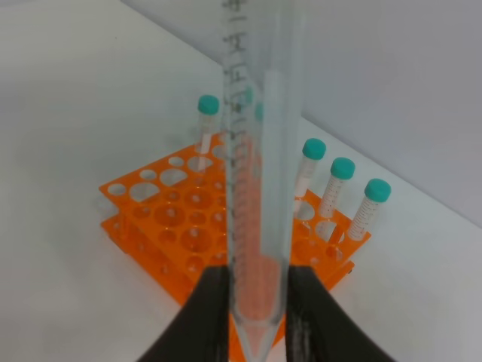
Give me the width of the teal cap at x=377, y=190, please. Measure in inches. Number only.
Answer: 0.8
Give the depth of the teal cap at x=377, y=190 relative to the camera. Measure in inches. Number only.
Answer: 15.9
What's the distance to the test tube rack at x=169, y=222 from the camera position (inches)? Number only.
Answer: 16.3
